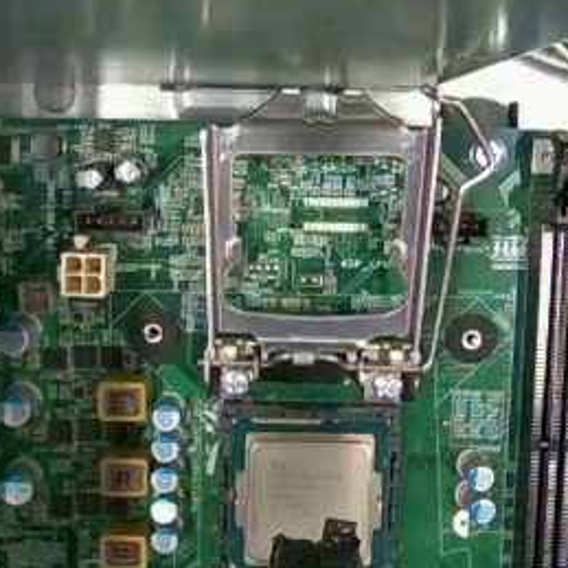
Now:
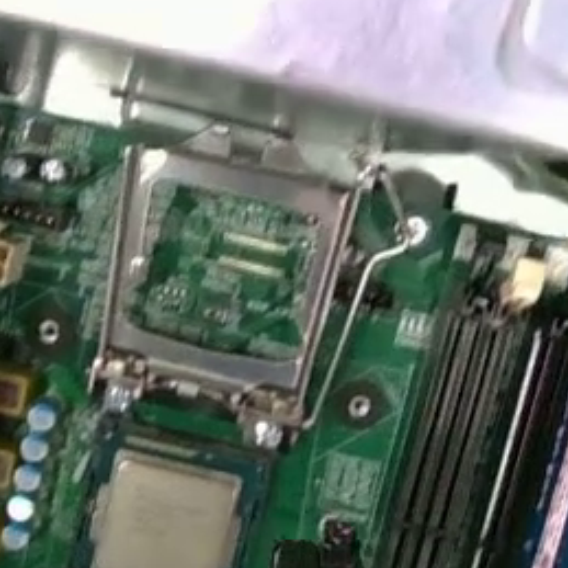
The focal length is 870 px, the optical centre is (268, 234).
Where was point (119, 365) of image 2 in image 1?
[231, 350]
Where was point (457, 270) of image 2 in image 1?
[539, 185]
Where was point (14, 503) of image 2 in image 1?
[156, 508]
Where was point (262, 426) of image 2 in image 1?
[381, 380]
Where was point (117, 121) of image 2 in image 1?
[174, 113]
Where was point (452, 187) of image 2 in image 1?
[513, 106]
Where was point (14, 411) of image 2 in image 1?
[137, 417]
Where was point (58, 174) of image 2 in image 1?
[132, 175]
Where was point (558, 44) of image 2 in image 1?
out of view
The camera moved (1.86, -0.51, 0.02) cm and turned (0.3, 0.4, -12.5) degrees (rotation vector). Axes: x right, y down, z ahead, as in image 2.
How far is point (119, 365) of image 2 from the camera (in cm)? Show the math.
Same point in image 1: (231, 350)
Lens distortion: small
With the camera's turn undone = (231, 350) rotated by (-0.3, -0.4, 12.5) degrees = (200, 343)
Disparity in x = 200 − 119 = 81 px
Pixels from centre = 200 − 268 = -68 px
Depth = (focal length × move right − pixels from centre × move ahead) ÷ disparity = (870 × 1.86 − (-68) × 0.02) ÷ 81 = (1618.2 − (-1.36)) ÷ 81 = 1619.56 ÷ 81 = 20.0 cm
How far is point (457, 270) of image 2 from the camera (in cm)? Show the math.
Same point in image 1: (539, 185)
Lens distortion: small
With the camera's turn undone = (539, 185) rotated by (-0.3, -0.4, 12.5) degrees = (536, 249)
Disparity in x = 536 − 457 = 79 px
Pixels from centre = 536 − 268 = 268 px
Depth = (focal length × move right − pixels from centre × move ahead) ÷ disparity = (870 × 1.86 − 268 × 0.02) ÷ 79 = (1618.2 − 5.36) ÷ 79 = 1612.84 ÷ 79 = 20.4 cm
